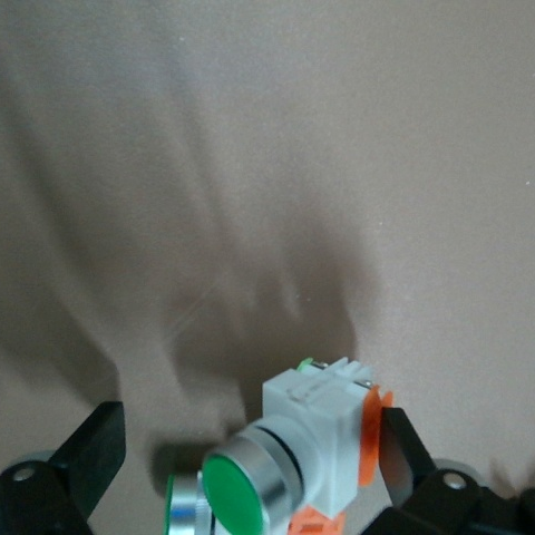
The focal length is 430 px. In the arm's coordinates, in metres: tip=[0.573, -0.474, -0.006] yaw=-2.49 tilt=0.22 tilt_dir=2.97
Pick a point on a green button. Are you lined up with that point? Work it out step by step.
Green button: at (303, 453)
Going straight down, the gripper lands at: (250, 430)
Error right in the picture ≈ 0.013 m
Error up in the picture ≈ 0.017 m, ignoring height (the point only appears below the landing spot because of the viewpoint)
Picture right, in the arm's axes = (cos(yaw), sin(yaw)) = (cos(-2.49), sin(-2.49)) = (-0.795, -0.606)
Picture up, in the arm's axes = (-sin(yaw), cos(yaw)) = (0.606, -0.795)
Move = error right · picture right + error up · picture up = 0.013 · (-0.795, -0.606) + 0.017 · (0.606, -0.795) = (0.000, -0.021) m
Goal = tip + move = (0.573, -0.474) + (0.000, -0.021) = (0.573, -0.495) m
Length of the move = √(0.000² + (-0.021)²) = 0.021 m
Lined up (within 0.02 m)? 0.021 ≥ 0.02, so no
